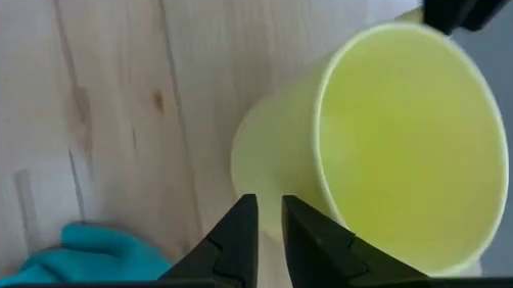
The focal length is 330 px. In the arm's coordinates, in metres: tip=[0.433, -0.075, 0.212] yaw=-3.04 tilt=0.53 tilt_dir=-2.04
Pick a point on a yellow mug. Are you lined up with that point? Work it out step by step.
Yellow mug: at (375, 141)
Where the gripper would land: (186, 189)
Error right in the image: about 0.064 m
Error up in the image: about 0.029 m
Image right, in the arm's axes = (cos(yaw), sin(yaw)) = (cos(-3.04), sin(-3.04)) = (-0.995, -0.101)
Image up, in the arm's axes = (-sin(yaw), cos(yaw)) = (0.101, -0.995)
Move = error right * image right + error up * image up = 0.064 * (-0.995, -0.101) + 0.029 * (0.101, -0.995) = (-0.061, -0.035) m
Target = tip + move = (0.433, -0.075) + (-0.061, -0.035) = (0.372, -0.110) m
Distance to move = sqrt((-0.061)^2 + (-0.035)^2) = 0.070 m
Lined up (within 0.02 m)? 0.070 >= 0.02, so no
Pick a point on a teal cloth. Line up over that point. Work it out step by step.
Teal cloth: at (100, 255)
Where the gripper would land: (186, 189)
Error right in the image: about -0.070 m
Error up in the image: about -0.049 m
Image right, in the arm's axes = (cos(yaw), sin(yaw)) = (cos(-3.04), sin(-3.04)) = (-0.995, -0.101)
Image up, in the arm's axes = (-sin(yaw), cos(yaw)) = (0.101, -0.995)
Move = error right * image right + error up * image up = -0.070 * (-0.995, -0.101) + (-0.049) * (0.101, -0.995) = (0.065, 0.056) m
Target = tip + move = (0.433, -0.075) + (0.065, 0.056) = (0.498, -0.019) m
Distance to move = sqrt(0.065^2 + 0.056^2) = 0.086 m
Lined up before moving (within 0.02 m)? 0.086 >= 0.02, so no
